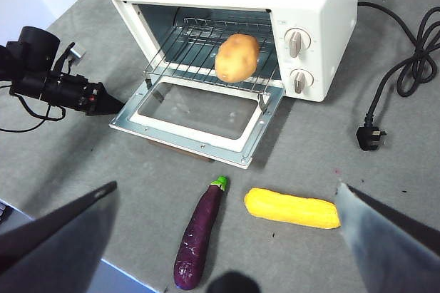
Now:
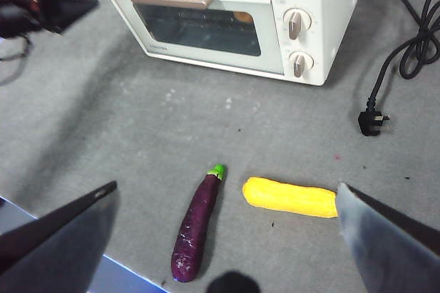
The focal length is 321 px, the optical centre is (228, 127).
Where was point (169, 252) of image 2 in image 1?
[172, 260]
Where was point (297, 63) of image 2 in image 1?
[297, 79]
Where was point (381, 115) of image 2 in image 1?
[378, 130]
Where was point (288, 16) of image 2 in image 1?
[289, 35]
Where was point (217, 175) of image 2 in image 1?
[220, 185]
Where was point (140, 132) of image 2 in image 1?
[146, 145]
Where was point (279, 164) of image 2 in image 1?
[280, 176]
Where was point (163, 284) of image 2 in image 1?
[165, 292]
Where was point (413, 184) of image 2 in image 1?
[409, 198]
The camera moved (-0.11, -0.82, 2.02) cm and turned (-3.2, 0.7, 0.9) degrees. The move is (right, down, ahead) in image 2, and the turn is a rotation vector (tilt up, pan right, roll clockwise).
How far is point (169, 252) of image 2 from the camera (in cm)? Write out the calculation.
Match in image 1: (172, 260)
Lens distortion: small
Corrected for the turn = (172, 260) rotated by (3.2, -0.7, -0.9) degrees = (171, 241)
Parallax in y = 241 − 252 = -11 px
Pixels from centre = 241 − 127 = 114 px
Depth = (focal length × move down − pixels from centre × move ahead) ÷ parallax = (321 × (-0.82) − 114 × 2.02) ÷ (-11) = (-263.22 − 230.28) ÷ (-11) = -493.5 ÷ (-11) = 44.9 cm
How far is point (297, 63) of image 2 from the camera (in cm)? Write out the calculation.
Match in image 1: (297, 79)
Lens distortion: small
Corrected for the turn = (297, 79) rotated by (3.2, -0.7, -0.9) degrees = (293, 60)
Parallax in x = 293 − 297 = -4 px, too small to triangulate
Depth ≈ 45.7 cm
